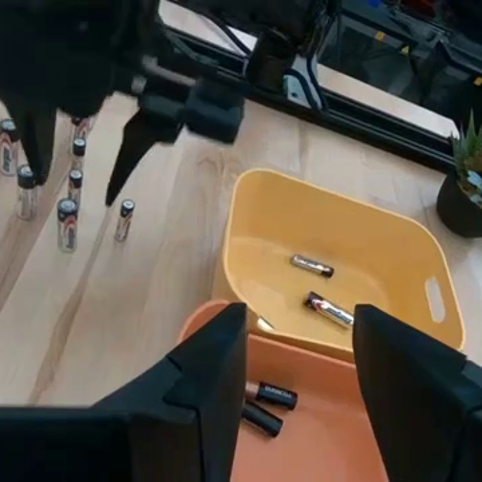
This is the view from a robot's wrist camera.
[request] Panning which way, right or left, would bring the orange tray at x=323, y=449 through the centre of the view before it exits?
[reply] right
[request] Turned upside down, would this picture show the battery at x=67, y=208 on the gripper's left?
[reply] no
